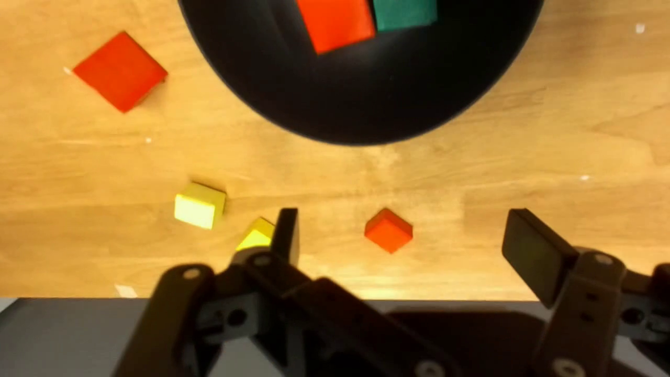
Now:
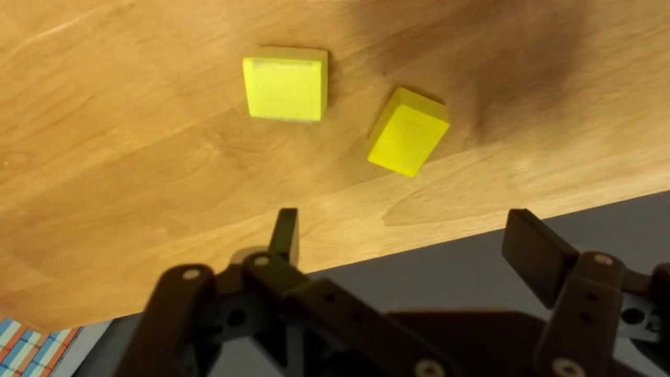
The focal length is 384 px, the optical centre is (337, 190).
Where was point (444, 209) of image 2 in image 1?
hidden
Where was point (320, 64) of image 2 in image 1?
[214, 207]
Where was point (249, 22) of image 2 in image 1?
[188, 170]
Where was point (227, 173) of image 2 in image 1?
[158, 230]
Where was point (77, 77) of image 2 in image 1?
[82, 163]
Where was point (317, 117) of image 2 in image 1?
[210, 227]
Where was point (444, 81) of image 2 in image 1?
hidden
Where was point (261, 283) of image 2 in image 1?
on the gripper
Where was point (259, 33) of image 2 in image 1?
[192, 175]
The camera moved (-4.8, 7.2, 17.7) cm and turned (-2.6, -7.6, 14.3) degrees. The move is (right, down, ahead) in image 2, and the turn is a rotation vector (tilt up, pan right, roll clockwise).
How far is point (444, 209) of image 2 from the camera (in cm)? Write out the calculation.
Match in image 1: hidden, so can't triangulate
Depth by eye ≈ 24.5 cm
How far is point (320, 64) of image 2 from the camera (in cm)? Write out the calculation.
Match in image 1: (214, 207)
Lens distortion: small
With the camera's turn undone = (214, 207) rotated by (2.6, 7.6, -14.3) degrees = (273, 212)
Shift in y = 212 - 64 = 148 px
Pixels from centre = 212 - 190 = 22 px
Depth = (focal length × move down - pixels from centre × move ahead) / shift = (384 × 7.2 - 22 × 17.7) / 148 = (2764.8 - 389.4) / 148 = 2375.4 / 148 = 16.1 cm
